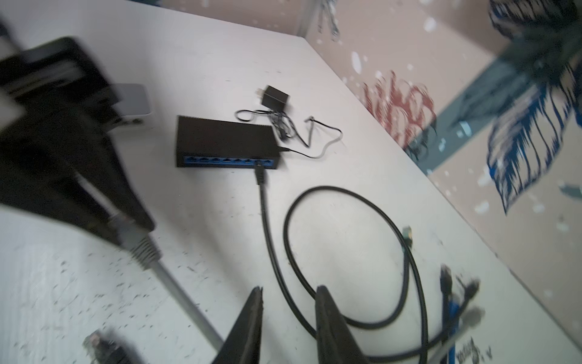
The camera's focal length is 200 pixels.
Taking 12 inches as the threshold, is the point at (284, 74) beyond it from the camera?
A: Yes
B: No
A

Depth order question: does the point at (220, 55) come after the point at (168, 102) going away from the camera?
A: No
B: Yes
B

Which is closer to where the photo was taken from, the point at (305, 271) or the point at (214, 295)?
A: the point at (214, 295)
B: the point at (305, 271)
A

Judging from the image, how far is the point at (214, 295) from the point at (101, 156)?
A: 5.9 inches
B: 3.8 inches
C: 2.5 inches
A

the camera and the point at (274, 78) less than 40 inches apart?
A: Yes
B: No
A

